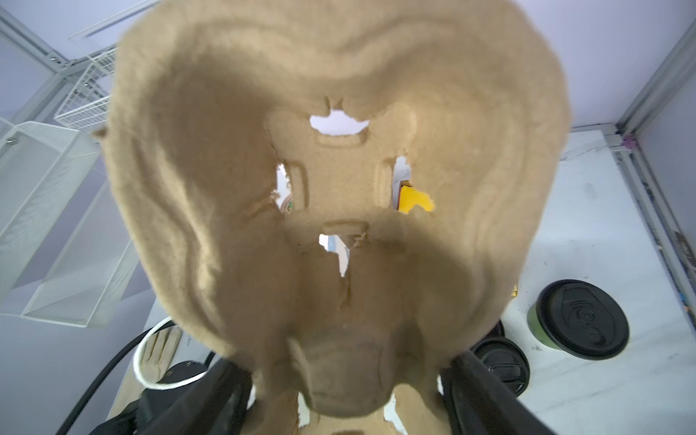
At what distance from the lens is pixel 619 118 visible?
515 mm

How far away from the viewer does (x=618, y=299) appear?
38.8 centimetres

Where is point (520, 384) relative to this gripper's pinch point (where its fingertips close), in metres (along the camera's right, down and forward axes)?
(0.261, 0.190, 0.265)

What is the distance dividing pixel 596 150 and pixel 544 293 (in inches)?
14.30

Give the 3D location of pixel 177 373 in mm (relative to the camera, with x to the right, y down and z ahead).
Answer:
(-215, 197, 314)

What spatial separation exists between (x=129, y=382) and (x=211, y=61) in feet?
2.805

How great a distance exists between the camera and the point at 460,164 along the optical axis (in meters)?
0.062

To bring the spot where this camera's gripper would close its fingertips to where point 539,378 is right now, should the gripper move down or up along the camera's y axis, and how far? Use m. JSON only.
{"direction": "down", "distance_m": 0.193}

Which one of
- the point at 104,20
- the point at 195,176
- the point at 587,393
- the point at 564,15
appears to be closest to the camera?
the point at 195,176

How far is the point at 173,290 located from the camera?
62 mm

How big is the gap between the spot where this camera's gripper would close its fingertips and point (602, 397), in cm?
49.2

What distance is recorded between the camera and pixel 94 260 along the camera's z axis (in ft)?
1.952

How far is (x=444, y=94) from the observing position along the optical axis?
5.7cm

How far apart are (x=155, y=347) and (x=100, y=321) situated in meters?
0.155

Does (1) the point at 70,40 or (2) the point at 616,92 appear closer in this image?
(2) the point at 616,92

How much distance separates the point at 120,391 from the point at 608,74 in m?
1.230

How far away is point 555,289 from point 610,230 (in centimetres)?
22.6

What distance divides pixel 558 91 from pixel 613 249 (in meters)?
0.565

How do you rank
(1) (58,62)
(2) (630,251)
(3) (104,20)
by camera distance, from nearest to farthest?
1. (2) (630,251)
2. (3) (104,20)
3. (1) (58,62)

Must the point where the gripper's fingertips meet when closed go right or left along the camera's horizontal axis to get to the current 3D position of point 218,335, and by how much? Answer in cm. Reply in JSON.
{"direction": "left", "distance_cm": 3.4}

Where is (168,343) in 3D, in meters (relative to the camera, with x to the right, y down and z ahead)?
(-0.442, 0.313, 0.614)

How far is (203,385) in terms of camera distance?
69 mm

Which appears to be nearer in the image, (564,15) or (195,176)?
(195,176)

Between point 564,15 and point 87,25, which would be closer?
point 564,15

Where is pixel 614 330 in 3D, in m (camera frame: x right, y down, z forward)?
(0.321, 0.133, 0.288)

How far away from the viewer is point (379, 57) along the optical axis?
0.047 meters

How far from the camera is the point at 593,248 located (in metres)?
0.427
